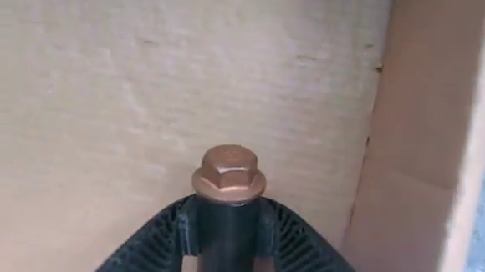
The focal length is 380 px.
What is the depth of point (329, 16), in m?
0.140
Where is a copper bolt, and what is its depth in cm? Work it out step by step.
Location: (229, 178)
Edge pixels: (201, 161), (264, 190)
Apparent size = sqrt((264 - 201)^2 + (190 - 161)^2) = 69 px
Physical size: about 2.0 cm
Depth = focal length * physical size / apparent size = 380 * 2.0 / 69 = 11.0 cm
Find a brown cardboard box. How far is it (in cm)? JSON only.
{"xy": [153, 49], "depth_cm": 14.3}
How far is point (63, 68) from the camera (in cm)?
14.5
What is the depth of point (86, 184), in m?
0.144
